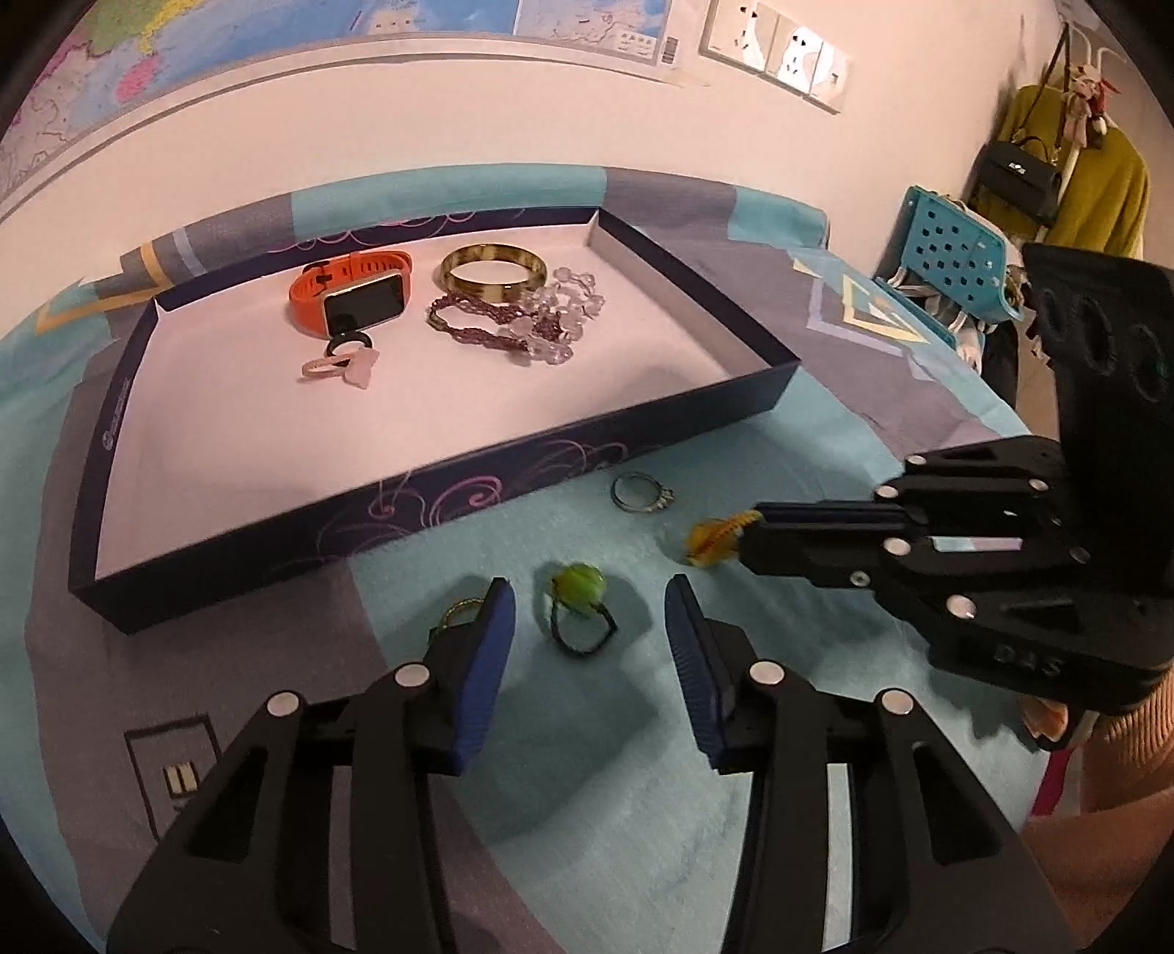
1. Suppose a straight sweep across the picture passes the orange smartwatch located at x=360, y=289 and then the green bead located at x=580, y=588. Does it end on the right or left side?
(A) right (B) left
(A) right
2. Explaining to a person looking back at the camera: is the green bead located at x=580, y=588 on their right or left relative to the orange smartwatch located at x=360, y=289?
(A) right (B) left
(B) left
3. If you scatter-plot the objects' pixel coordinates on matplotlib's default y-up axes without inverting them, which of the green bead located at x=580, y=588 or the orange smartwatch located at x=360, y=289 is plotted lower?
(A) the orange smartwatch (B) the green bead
(A) the orange smartwatch
